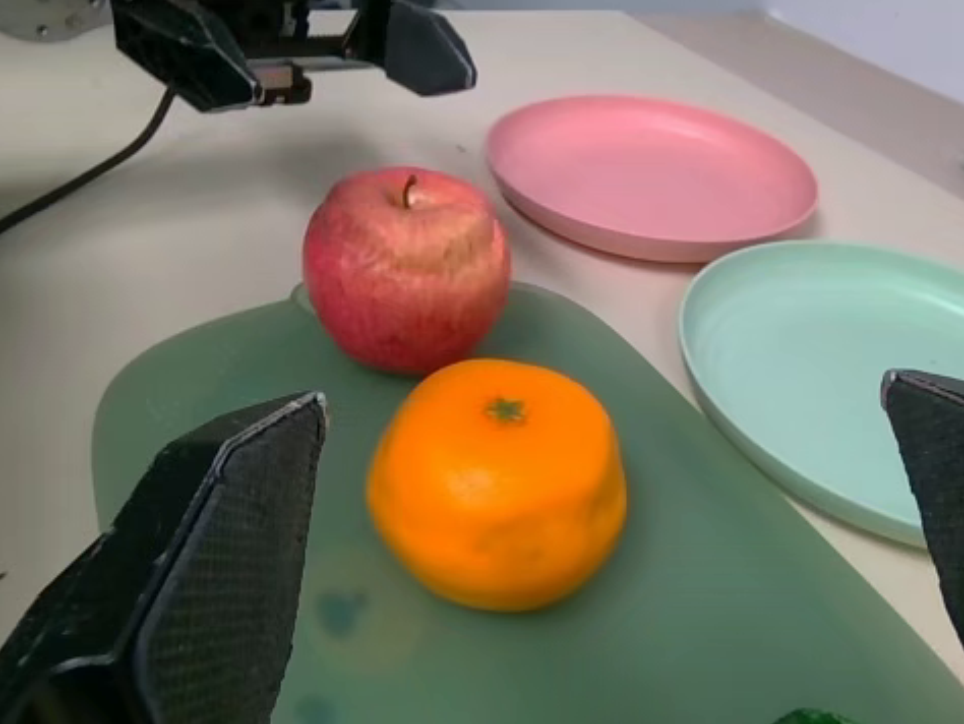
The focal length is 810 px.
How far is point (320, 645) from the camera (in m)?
0.220
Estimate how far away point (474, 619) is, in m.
0.231
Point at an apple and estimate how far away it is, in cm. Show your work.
Position in the image: (403, 249)
Edge pixels: (406, 167), (406, 373)
Size in pixels = 373 - 167 = 206 px
Actual size ≈ 7.6 cm
Depth = focal length * actual size / size in pixels = 810 * 7.6 / 206 = 29.9 cm
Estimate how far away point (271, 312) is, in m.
0.337
